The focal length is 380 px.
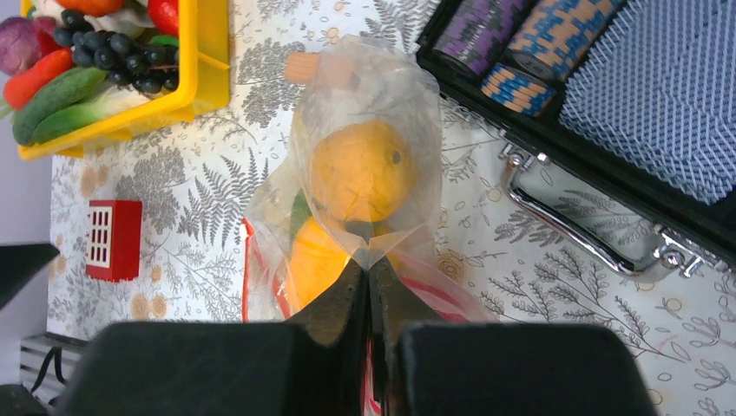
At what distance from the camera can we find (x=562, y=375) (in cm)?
3.1

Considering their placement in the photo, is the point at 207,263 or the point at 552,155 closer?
the point at 552,155

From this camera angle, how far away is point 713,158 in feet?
0.607

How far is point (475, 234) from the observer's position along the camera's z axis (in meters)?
0.267

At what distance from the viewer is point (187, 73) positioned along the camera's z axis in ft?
1.107

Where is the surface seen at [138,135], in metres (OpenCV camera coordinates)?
(-0.302, -0.099, 0.482)

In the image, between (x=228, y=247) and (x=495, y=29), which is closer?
(x=495, y=29)

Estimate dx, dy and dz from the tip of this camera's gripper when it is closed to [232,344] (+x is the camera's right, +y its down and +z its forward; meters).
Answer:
(-0.011, -0.007, -0.116)

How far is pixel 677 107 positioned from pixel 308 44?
11.32 inches

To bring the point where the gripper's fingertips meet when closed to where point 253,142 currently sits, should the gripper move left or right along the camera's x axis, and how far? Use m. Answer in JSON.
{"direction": "left", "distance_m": 0.119}

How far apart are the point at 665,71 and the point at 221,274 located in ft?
1.298

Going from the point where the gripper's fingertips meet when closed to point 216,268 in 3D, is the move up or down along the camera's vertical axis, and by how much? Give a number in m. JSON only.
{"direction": "down", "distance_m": 0.041}

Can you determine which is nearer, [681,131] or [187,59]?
[681,131]

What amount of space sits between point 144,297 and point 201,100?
0.857 feet

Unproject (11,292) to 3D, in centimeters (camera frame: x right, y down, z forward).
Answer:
(-30.8, 6.9, 31.8)

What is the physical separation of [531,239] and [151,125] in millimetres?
425

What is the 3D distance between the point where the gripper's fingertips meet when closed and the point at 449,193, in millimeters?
144

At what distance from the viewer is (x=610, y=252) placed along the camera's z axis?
21.9cm

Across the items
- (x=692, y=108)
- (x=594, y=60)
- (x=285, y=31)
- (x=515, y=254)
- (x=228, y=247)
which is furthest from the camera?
(x=228, y=247)

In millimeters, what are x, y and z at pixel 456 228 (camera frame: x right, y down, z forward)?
(62, 12, 274)

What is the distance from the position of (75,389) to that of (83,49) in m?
0.441

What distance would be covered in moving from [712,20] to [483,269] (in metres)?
0.181

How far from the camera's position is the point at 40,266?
12.78 inches

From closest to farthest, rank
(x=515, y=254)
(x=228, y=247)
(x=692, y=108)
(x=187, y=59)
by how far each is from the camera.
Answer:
(x=692, y=108) < (x=515, y=254) < (x=187, y=59) < (x=228, y=247)

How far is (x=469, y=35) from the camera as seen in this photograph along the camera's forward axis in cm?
22.8

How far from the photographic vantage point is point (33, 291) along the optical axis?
2.106ft

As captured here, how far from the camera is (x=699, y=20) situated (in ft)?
0.617
